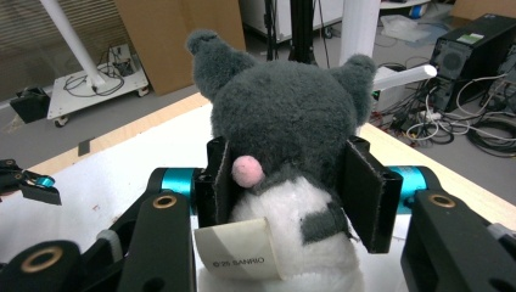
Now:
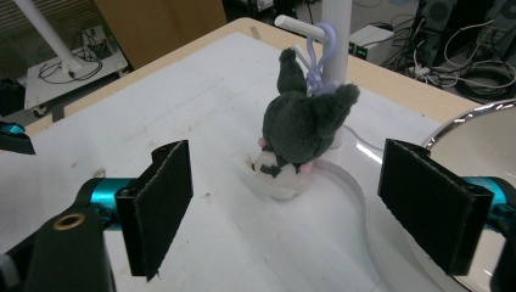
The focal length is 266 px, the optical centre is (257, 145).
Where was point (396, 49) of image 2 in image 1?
[409, 91]
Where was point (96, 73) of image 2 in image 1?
[118, 90]
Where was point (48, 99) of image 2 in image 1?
[69, 111]
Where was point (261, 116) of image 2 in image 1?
hidden
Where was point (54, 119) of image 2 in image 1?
[79, 153]
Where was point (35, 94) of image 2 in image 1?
[59, 105]
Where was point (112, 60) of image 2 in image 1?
[134, 78]
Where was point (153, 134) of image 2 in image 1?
hidden
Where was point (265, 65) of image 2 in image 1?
hidden
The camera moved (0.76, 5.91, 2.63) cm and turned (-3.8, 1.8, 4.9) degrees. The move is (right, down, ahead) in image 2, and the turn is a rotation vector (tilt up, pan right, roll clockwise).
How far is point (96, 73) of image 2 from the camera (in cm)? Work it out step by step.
Same point in image 1: (118, 90)
Lens distortion: small
With the camera's turn undone = (118, 90) rotated by (3.8, -1.8, -4.9) degrees = (100, 83)
Disparity in y = 83 − 73 = 10 px
Pixels from centre = 83 − 145 = -62 px
Depth = (focal length × move down − pixels from centre × move ahead) ÷ disparity = (266 × 5.91 − (-62) × 2.63) ÷ 10 = (1572.06 − (-163.06)) ÷ 10 = 1735.12 ÷ 10 = 173.5 cm
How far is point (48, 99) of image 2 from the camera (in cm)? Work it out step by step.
Same point in image 1: (69, 111)
Lens distortion: small
With the camera's turn undone = (69, 111) rotated by (3.8, -1.8, -4.9) degrees = (51, 109)
Disparity in y = 109 − 99 = 10 px
Pixels from centre = 109 − 145 = -36 px
Depth = (focal length × move down − pixels from centre × move ahead) ÷ disparity = (266 × 5.91 − (-36) × 2.63) ÷ 10 = (1572.06 − (-94.68)) ÷ 10 = 1666.74 ÷ 10 = 166.7 cm
